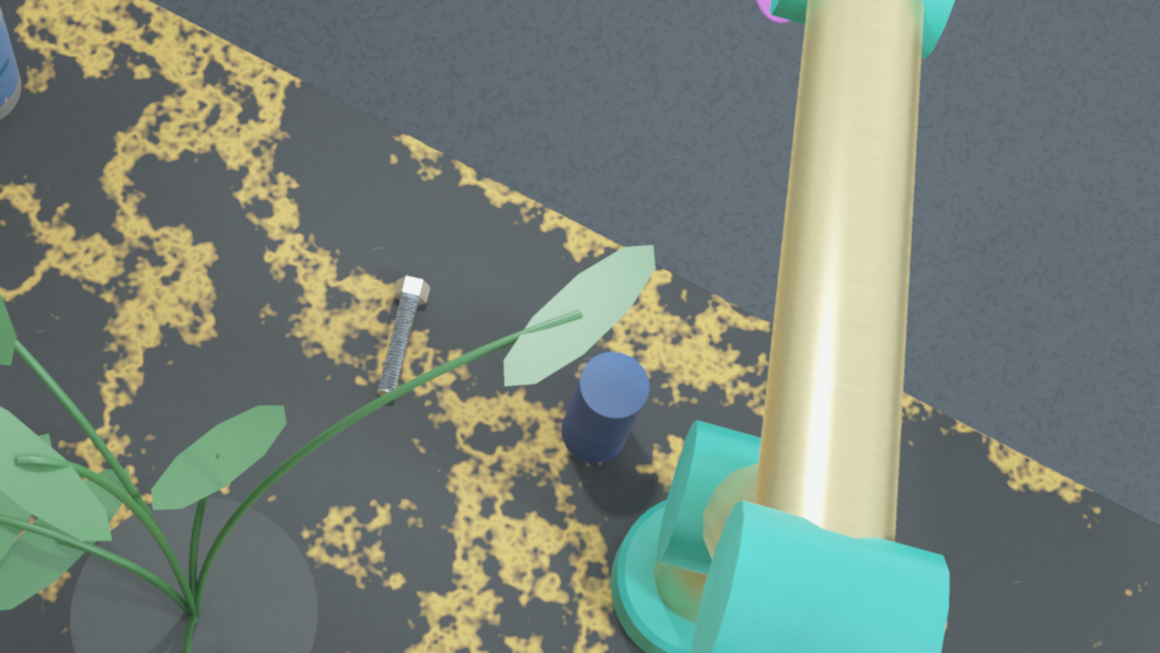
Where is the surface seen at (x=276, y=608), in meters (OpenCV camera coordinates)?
(-0.163, 0.152, 1.033)

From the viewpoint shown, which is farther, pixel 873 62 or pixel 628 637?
pixel 628 637

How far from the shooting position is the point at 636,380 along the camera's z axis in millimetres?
1137

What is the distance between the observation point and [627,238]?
2.173 meters

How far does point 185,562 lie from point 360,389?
20.7 centimetres

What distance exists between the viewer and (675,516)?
39.26 inches

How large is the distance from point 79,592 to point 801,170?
445 mm

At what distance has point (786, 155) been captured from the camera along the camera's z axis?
88.15 inches

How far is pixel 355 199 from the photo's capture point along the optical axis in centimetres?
125.3

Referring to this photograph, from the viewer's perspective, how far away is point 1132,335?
7.266 ft

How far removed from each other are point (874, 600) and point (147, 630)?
443mm

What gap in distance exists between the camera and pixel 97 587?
1.024m

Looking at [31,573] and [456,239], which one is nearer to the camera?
[31,573]

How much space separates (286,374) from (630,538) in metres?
0.240

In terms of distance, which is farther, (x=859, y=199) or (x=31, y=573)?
(x=31, y=573)

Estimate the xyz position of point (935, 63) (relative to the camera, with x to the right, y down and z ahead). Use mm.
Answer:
(428, -317, 2311)

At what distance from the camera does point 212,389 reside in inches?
47.01
